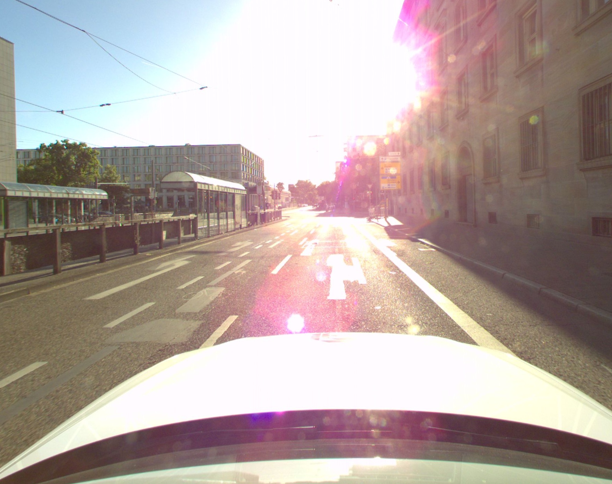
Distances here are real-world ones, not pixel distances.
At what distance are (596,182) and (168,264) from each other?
39.7 feet

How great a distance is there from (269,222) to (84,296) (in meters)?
23.4

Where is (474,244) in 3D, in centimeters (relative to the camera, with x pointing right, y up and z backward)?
(564, -9, -1093)

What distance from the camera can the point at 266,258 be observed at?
33.1ft

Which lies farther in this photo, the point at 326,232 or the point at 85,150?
the point at 85,150

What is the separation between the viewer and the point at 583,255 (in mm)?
7693

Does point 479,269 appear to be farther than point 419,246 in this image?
No

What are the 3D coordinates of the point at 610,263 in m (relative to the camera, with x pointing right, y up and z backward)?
(6.46, -0.46, -6.72)

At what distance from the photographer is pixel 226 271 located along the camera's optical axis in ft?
26.8

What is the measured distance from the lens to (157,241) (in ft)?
39.3

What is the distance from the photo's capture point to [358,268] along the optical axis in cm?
812

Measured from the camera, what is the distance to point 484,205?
16.3 metres

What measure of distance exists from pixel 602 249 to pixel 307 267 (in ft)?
25.3

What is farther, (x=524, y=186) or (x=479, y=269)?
(x=524, y=186)

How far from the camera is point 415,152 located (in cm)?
2972

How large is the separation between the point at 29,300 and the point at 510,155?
621 inches

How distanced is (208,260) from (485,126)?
46.6 ft

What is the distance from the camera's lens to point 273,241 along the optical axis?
14648 millimetres

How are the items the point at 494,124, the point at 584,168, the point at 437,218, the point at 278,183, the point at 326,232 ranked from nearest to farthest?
the point at 584,168 → the point at 494,124 → the point at 326,232 → the point at 437,218 → the point at 278,183

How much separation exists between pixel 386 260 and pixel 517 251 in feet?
12.0

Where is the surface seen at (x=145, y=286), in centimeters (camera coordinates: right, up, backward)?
(-305, -81, -693)

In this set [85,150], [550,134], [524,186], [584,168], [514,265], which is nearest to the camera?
[514,265]

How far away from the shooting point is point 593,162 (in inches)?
347
